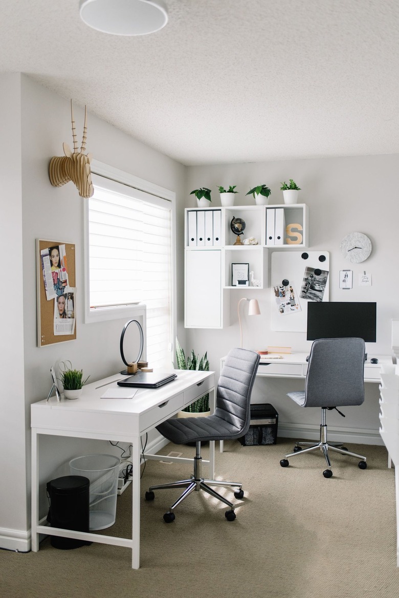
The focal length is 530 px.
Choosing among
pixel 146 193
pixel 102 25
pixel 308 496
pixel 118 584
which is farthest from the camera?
pixel 146 193

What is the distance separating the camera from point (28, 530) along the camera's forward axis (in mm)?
2818

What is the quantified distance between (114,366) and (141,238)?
3.52 feet

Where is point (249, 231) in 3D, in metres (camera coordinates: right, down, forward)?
(0.46, -0.63, 4.95)

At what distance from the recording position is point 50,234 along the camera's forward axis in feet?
9.83

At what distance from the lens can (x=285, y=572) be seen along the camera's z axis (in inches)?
104

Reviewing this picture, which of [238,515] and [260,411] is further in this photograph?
[260,411]

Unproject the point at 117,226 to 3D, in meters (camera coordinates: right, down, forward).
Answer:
(-0.59, -0.53, 3.84)

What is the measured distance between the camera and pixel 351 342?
391 cm

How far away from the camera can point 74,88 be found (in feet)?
9.76

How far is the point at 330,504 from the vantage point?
3436 mm

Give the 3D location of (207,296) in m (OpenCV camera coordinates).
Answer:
(0.08, -0.03, 4.85)

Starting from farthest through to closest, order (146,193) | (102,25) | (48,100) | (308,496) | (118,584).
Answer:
(146,193), (308,496), (48,100), (118,584), (102,25)

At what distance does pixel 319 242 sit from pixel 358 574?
2.87m

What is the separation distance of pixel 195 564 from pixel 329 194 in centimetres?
329

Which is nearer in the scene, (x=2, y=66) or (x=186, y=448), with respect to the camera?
(x=2, y=66)

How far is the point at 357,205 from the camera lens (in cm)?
468

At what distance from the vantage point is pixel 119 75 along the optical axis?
279 centimetres

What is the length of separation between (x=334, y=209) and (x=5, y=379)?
10.5 feet

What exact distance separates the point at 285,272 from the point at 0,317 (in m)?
2.80

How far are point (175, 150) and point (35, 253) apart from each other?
202cm

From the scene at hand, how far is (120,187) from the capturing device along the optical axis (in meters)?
3.77

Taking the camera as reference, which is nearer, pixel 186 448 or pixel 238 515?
pixel 238 515
